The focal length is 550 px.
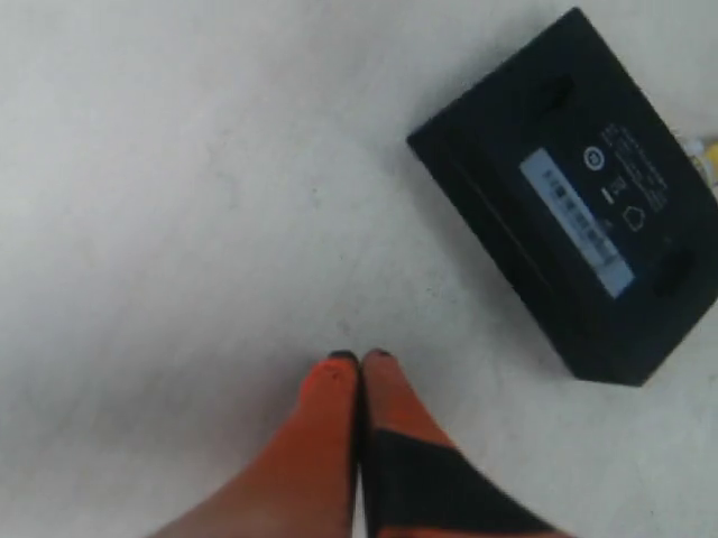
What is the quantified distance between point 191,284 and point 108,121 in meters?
0.038

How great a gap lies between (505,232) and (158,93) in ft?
0.269

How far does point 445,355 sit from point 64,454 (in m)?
0.081

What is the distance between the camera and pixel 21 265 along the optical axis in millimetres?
106

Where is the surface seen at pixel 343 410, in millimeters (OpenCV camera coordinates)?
(-2, 27, 90)

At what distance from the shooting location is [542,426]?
13.6 cm

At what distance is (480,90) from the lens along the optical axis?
11.8 cm

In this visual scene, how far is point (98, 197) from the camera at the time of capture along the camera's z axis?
11.2 cm

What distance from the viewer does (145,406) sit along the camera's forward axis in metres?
0.108

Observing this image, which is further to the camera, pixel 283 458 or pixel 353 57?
pixel 353 57

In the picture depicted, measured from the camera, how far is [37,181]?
0.109m

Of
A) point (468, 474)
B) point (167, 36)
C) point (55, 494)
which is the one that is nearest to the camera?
point (468, 474)

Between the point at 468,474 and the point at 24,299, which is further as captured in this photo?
the point at 24,299

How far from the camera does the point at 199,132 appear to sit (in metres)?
0.121

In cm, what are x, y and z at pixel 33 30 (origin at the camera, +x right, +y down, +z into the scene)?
(-6.6, -4.4, 11.4)

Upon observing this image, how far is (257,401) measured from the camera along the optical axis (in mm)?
115

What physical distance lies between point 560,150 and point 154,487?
10.7 centimetres

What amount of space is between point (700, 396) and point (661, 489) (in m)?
0.029

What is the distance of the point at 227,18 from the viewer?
0.420 ft

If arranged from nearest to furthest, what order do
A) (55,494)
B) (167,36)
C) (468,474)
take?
1. (468,474)
2. (55,494)
3. (167,36)

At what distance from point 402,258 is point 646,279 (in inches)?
2.11

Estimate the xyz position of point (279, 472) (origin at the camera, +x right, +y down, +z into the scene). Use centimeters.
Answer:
(-1.0, 3.0, 7.2)

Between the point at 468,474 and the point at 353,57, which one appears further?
the point at 353,57
